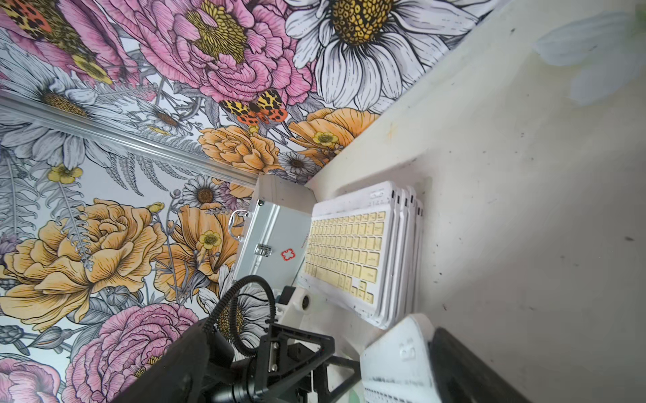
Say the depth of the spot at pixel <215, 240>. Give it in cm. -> About 75.3 centimetres from the camera.
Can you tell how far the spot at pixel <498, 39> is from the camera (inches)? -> Depth: 9.4 inches.
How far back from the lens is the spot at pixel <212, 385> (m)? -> Somewhere near 0.297 metres.
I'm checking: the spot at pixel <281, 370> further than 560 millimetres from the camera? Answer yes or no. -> No
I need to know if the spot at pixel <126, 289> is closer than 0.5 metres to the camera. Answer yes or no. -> No
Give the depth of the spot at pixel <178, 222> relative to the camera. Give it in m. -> I'd say 0.719 metres.
